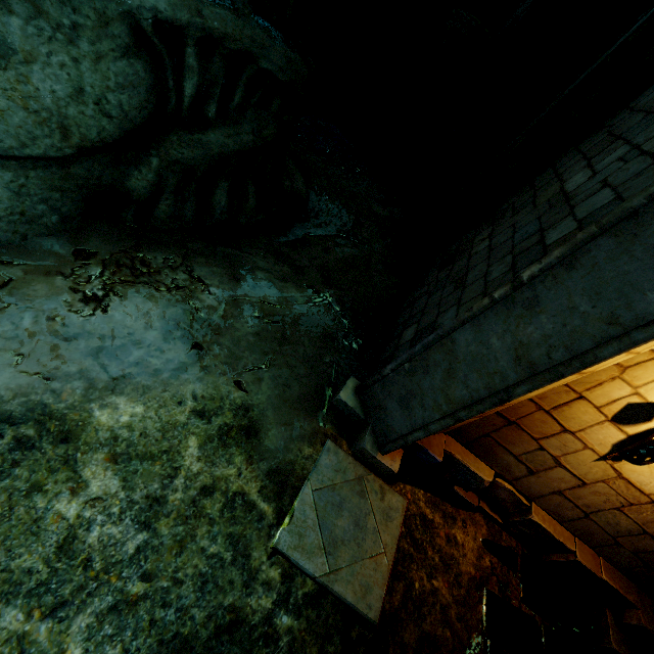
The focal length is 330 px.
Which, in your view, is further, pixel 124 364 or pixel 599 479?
pixel 599 479

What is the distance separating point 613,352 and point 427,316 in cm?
242

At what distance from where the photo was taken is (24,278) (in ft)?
9.41

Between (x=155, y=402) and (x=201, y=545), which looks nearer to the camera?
(x=201, y=545)

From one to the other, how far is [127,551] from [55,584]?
381mm

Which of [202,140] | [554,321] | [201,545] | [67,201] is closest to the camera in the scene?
[554,321]

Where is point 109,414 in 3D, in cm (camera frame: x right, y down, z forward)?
(-175, 70, 263)

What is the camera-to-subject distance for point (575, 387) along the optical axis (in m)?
2.85

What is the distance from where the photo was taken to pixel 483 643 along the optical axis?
3217mm

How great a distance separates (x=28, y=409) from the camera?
240cm

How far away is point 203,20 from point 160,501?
153 inches

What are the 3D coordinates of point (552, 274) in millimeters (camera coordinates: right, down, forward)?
(1611, -376, 2338)

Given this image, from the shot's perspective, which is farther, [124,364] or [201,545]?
[124,364]

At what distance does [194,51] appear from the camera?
3.04 metres

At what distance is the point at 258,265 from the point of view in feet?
14.7

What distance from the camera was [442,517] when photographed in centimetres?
368

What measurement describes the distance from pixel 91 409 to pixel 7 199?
1984mm

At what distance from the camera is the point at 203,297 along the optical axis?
3.64 meters

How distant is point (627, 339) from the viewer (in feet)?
6.42

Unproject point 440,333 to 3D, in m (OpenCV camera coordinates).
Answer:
(1.04, 0.06, 2.98)

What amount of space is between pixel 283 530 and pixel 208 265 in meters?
2.96

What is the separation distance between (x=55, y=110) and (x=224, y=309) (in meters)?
2.13

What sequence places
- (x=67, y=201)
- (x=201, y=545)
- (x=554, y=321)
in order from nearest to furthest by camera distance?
(x=554, y=321) → (x=201, y=545) → (x=67, y=201)
